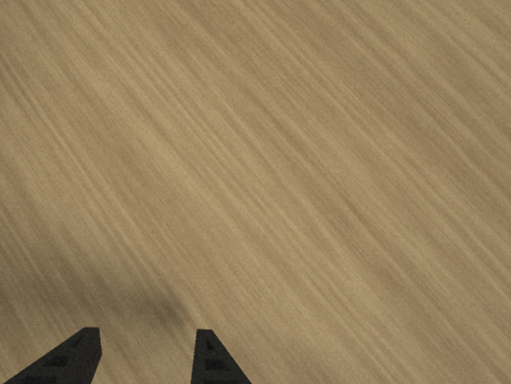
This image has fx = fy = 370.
claw alignment to the spot at (x=86, y=81) - Left 1 inch; up 3 inches.
sideways and up-down gripper shift to the spot at (x=193, y=138) - Right 0 inches; up 2 inches.
fingertips to the spot at (x=218, y=188) - 2 inches.
remaining gripper advance to the spot at (x=86, y=81) - 2 inches.
